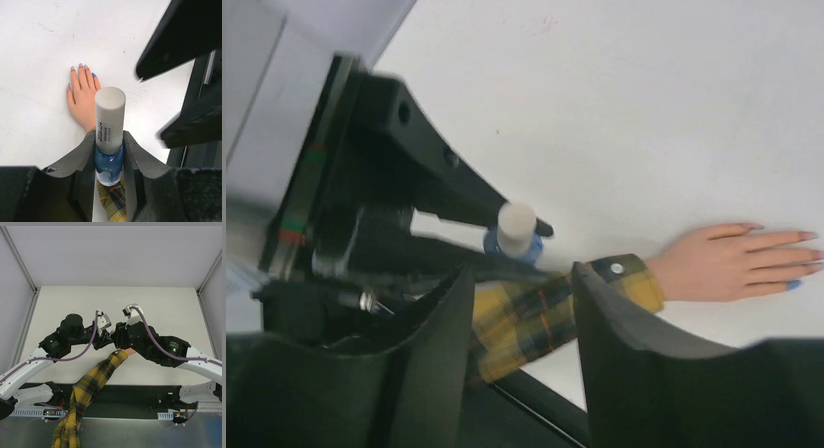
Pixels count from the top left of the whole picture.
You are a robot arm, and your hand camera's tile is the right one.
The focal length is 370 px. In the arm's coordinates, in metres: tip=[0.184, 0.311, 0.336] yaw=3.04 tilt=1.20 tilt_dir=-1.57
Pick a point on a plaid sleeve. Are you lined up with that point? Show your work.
Plaid sleeve: at (534, 314)
Where the gripper would land if lowered straight down: (592, 319)
Offset right in the image ≈ -0.063 m
Offset up in the image ≈ 0.005 m
Image right, in the arm's axes = (cos(yaw), sin(yaw)) = (cos(3.04), sin(3.04)) = (-0.995, 0.101)
Image up, in the arm's axes = (-sin(yaw), cos(yaw)) = (-0.101, -0.995)
Move = offset right * image right + offset up * image up = -0.063 * (-0.995, 0.101) + 0.005 * (-0.101, -0.995) = (0.062, -0.011) m
Goal = tip + move = (0.184, 0.311) + (0.062, -0.011) = (0.246, 0.300) m
Length of the move = sqrt(0.062^2 + (-0.011)^2) = 0.063 m
Lined up (within 0.02 m)? 0.063 >= 0.02, so no
